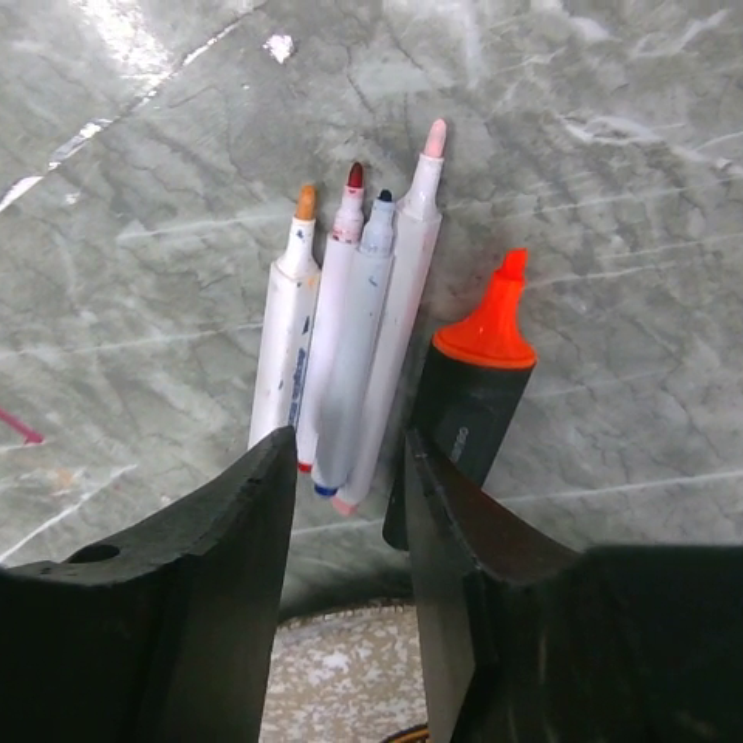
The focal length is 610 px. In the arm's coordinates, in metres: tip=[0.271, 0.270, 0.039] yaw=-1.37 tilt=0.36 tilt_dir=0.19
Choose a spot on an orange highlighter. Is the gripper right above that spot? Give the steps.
Orange highlighter: at (479, 364)
Going straight down, the gripper lands at: (349, 411)
Error right in the image ≈ 0.032 m
Error up in the image ≈ 0.016 m
Image right, in the arm's axes = (cos(yaw), sin(yaw)) = (cos(-1.37), sin(-1.37)) = (0.199, -0.980)
Image up, in the arm's axes = (-sin(yaw), cos(yaw)) = (0.980, 0.199)
Move = error right × image right + error up × image up = 0.032 × (0.199, -0.980) + 0.016 × (0.980, 0.199) = (0.022, -0.028) m
New position = tip + move = (0.271, 0.270) + (0.022, -0.028) = (0.293, 0.242) m
Distance to move = √(0.022² + (-0.028)²) = 0.036 m
Lined up (within 0.02 m)? 0.036 ≥ 0.02, so no
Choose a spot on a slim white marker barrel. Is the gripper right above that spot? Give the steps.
Slim white marker barrel: at (293, 277)
Going straight down, the gripper lands at: (349, 411)
Error right in the image ≈ -0.013 m
Error up in the image ≈ 0.036 m
Image right, in the arm's axes = (cos(yaw), sin(yaw)) = (cos(-1.37), sin(-1.37)) = (0.199, -0.980)
Image up, in the arm's axes = (-sin(yaw), cos(yaw)) = (0.980, 0.199)
Move = error right × image right + error up × image up = -0.013 × (0.199, -0.980) + 0.036 × (0.980, 0.199) = (0.033, 0.020) m
New position = tip + move = (0.271, 0.270) + (0.033, 0.020) = (0.304, 0.290) m
Distance to move = √(0.033² + 0.020²) = 0.039 m
Lined up (within 0.02 m)? 0.039 ≥ 0.02, so no
